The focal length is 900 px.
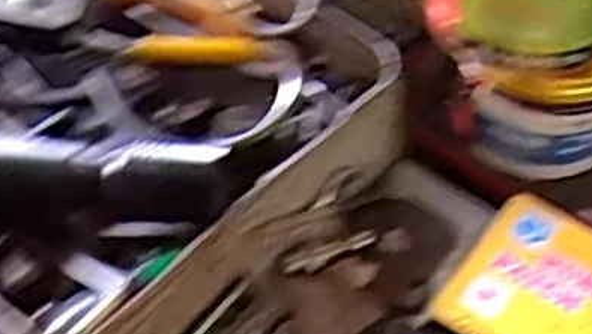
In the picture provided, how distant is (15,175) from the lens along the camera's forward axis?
0.371 meters

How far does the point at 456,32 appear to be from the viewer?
37.7 centimetres

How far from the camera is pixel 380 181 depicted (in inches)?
17.00

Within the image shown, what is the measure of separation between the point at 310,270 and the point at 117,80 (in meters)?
0.121

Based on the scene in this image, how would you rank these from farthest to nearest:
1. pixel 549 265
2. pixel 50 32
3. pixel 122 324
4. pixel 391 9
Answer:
pixel 391 9 → pixel 50 32 → pixel 549 265 → pixel 122 324

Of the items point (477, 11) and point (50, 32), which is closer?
point (477, 11)

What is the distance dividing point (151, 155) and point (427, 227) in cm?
12.6

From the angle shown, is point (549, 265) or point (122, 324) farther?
point (549, 265)

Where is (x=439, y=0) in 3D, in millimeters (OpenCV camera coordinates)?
(63, -73, 389)

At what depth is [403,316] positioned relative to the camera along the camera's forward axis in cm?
37.5

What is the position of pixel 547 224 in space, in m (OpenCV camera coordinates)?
(0.110, 0.025, 0.385)

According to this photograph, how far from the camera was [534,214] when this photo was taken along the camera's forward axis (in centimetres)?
38.9

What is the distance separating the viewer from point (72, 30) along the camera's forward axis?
0.415m

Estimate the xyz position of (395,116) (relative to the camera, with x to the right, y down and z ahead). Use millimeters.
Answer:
(45, -23, 404)

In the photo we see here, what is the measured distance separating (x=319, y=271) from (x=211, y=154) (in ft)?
0.229

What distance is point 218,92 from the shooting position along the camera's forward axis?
0.415 meters

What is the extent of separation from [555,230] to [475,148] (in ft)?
0.198

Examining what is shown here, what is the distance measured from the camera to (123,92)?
40.8 centimetres

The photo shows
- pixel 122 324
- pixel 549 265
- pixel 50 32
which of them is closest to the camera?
pixel 122 324

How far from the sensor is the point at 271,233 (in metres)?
0.388
